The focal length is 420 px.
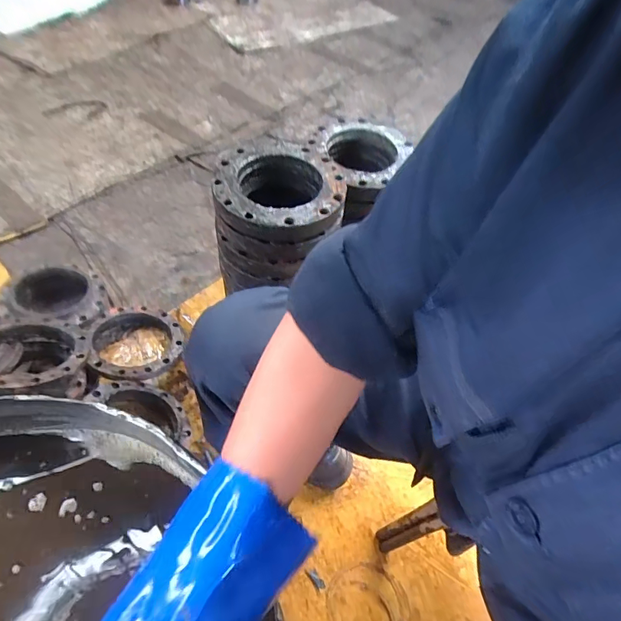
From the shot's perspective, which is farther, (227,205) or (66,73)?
(66,73)

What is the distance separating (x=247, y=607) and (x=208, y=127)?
1562 mm

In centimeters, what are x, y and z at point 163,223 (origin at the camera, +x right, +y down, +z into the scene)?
(-41.8, -24.7, 120.0)

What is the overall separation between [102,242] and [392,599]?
107.3 centimetres

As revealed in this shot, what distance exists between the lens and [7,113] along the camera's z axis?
5.679 ft

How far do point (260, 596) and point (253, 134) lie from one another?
148.9 cm

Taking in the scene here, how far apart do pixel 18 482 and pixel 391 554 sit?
566 mm

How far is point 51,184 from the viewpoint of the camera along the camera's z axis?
1337mm

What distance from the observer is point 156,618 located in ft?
0.822

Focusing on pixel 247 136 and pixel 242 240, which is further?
pixel 247 136

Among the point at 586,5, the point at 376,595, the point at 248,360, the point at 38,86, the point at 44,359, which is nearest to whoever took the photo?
the point at 586,5

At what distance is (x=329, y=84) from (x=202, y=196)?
674mm

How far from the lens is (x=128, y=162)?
1441 millimetres

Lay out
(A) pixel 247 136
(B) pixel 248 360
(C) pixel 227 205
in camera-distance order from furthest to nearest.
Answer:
(A) pixel 247 136, (C) pixel 227 205, (B) pixel 248 360

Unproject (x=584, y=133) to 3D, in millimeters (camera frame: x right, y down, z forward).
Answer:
(107, -69, 165)

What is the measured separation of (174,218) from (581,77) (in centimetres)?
115.7

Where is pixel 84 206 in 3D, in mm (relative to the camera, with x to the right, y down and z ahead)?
(-690, -317, 1289)

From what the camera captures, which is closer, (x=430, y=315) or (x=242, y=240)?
(x=430, y=315)

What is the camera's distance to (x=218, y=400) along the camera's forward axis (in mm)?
401

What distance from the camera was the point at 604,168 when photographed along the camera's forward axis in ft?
0.541

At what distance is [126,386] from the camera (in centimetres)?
79.5

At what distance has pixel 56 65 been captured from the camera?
7.406 ft

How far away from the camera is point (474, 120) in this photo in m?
0.207
